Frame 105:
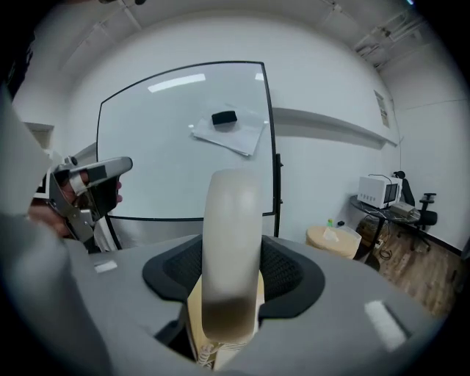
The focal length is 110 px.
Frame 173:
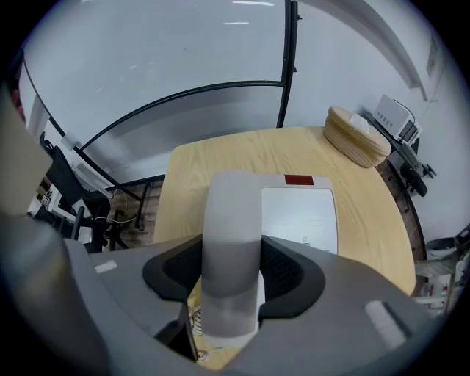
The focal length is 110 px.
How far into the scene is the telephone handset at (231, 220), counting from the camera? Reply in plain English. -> That's 8.8 centimetres.
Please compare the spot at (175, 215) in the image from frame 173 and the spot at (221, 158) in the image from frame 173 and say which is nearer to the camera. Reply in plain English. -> That would be the spot at (175, 215) in the image from frame 173.
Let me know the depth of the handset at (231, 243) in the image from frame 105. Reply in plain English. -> It's roughly 7.8 centimetres from the lens.
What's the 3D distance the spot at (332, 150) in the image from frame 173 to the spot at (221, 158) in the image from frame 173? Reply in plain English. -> Approximately 30.2 centimetres.
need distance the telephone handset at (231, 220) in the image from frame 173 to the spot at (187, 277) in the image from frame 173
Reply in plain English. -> I'd say 5.5 centimetres.
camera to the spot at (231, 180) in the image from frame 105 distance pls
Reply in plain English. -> About 9.2 centimetres.
